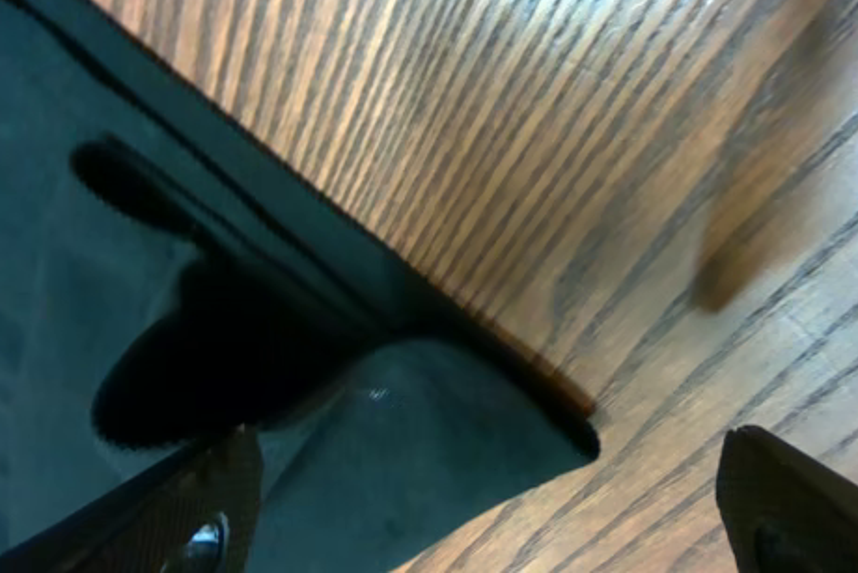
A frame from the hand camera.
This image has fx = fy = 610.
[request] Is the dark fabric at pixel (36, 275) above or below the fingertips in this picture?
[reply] above
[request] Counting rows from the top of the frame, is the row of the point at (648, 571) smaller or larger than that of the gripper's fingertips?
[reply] larger
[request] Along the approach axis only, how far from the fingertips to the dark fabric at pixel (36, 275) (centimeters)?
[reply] 7.1 cm
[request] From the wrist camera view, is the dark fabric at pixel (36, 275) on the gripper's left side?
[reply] yes
